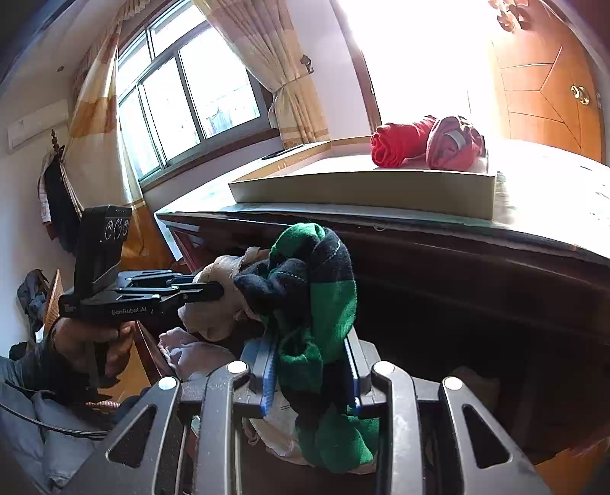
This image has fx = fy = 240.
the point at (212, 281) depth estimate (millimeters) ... 228
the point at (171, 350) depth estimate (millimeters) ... 247
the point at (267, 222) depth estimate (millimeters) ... 235
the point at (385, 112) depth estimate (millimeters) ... 1052
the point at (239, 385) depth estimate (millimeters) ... 74
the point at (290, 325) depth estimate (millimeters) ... 105
